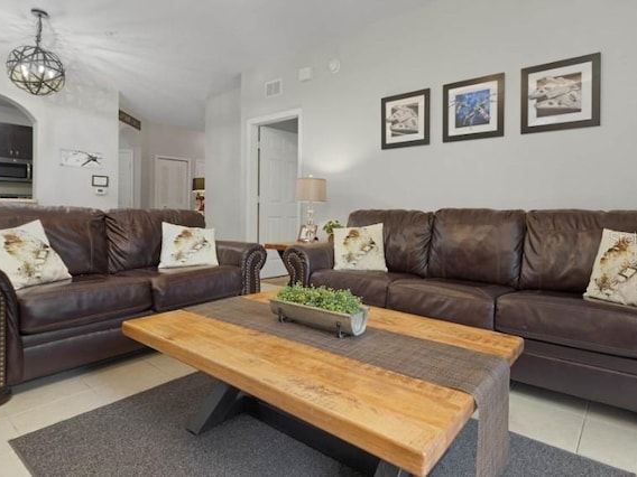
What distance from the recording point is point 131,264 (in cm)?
297

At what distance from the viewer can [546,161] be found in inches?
114

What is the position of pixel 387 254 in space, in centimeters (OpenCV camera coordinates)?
(56, 13, 312)

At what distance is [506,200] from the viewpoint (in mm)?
3121

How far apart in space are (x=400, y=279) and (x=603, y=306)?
1160 mm

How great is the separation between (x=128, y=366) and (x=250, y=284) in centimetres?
103

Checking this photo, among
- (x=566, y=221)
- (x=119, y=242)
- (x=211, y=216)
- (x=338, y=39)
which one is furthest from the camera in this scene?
(x=211, y=216)

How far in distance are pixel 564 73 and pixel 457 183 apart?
1.11m

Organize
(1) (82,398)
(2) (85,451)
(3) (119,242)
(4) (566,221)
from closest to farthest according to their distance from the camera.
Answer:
(2) (85,451) → (1) (82,398) → (4) (566,221) → (3) (119,242)

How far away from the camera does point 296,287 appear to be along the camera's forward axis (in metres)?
1.75

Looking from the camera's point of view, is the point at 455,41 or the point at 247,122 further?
the point at 247,122

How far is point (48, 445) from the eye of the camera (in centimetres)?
156

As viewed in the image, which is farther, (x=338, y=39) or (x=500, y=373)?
(x=338, y=39)

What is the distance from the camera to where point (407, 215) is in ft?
10.4

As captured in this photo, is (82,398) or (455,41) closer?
(82,398)

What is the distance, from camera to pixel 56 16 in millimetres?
3803

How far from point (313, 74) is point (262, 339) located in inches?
148

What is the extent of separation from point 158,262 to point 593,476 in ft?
9.69

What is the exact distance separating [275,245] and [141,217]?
1.22m

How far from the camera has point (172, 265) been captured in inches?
117

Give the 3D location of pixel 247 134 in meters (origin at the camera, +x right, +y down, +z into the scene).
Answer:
(-0.96, -1.40, 5.25)

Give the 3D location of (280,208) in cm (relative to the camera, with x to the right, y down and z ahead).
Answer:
(-54, -43, 557)

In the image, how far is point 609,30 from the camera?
8.62 ft
